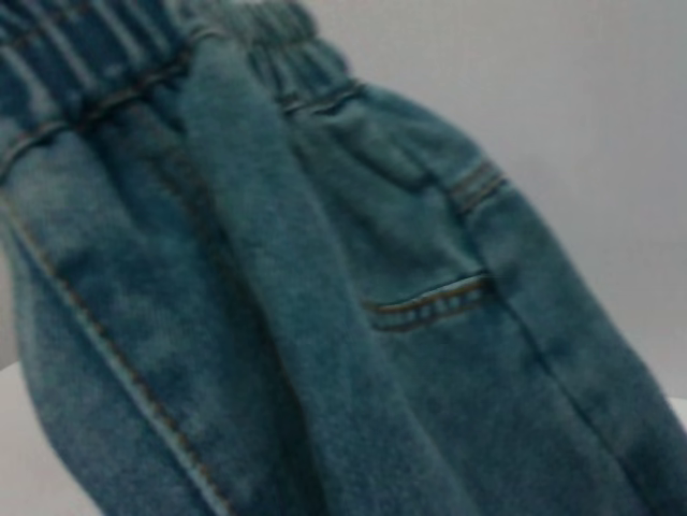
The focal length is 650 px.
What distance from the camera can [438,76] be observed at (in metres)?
0.318

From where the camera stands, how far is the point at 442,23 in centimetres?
30.6

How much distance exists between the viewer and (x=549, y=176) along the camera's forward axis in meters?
0.322

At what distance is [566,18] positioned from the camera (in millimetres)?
282

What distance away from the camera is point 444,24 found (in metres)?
0.306

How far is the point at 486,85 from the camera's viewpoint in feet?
1.013
